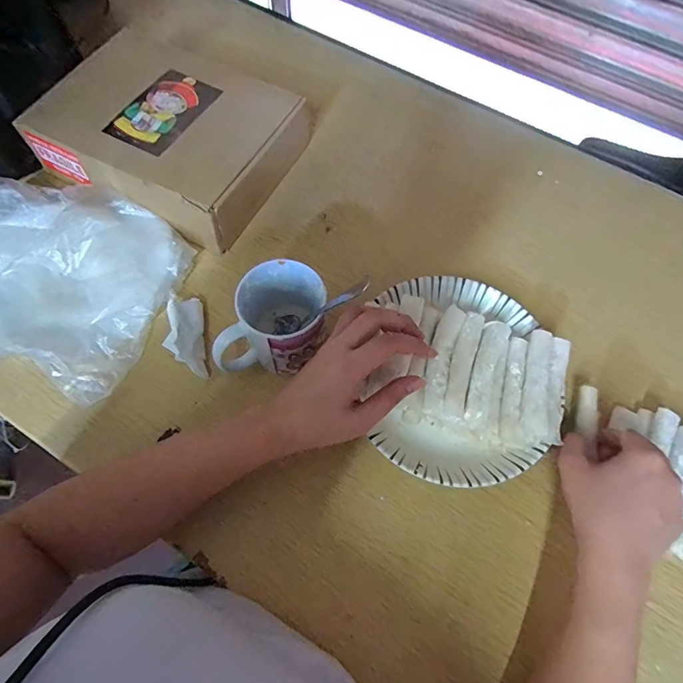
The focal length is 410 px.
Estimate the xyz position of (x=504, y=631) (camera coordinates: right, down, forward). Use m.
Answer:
(0.138, 0.245, 0.348)

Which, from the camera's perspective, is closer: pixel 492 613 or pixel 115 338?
pixel 492 613

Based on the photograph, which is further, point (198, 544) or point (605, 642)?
point (198, 544)

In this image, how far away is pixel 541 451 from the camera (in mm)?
377

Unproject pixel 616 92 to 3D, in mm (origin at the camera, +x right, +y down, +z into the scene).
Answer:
(673, -609, 1007)

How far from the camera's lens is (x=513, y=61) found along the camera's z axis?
1.03m

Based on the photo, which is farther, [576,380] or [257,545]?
[576,380]

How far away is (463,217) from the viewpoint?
540 millimetres

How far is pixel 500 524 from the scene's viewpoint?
0.38 meters

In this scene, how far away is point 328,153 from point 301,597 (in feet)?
1.70

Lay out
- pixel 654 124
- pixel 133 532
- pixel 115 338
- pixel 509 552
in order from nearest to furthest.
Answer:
pixel 133 532 → pixel 509 552 → pixel 115 338 → pixel 654 124

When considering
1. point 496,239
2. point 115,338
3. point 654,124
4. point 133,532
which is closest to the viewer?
point 133,532

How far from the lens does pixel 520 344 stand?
41.0cm

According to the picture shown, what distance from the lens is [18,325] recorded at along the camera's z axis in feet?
1.41

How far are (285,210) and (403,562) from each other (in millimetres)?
408

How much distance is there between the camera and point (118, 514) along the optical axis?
333 millimetres

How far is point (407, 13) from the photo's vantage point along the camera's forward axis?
3.616 ft

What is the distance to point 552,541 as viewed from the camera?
0.38m

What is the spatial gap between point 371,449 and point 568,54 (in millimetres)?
1098

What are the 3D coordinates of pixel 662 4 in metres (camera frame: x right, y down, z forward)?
(0.652, -0.685, 0.836)

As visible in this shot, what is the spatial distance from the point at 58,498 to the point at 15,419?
135mm

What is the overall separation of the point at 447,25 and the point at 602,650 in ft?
4.30

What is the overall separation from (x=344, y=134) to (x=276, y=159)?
12.7cm
